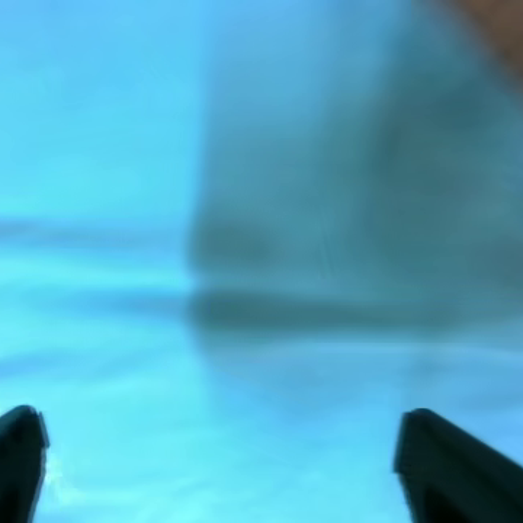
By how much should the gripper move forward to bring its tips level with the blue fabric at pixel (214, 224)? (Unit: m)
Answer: Looks like 0.080 metres.
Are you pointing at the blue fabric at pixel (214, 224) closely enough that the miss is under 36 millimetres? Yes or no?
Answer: yes
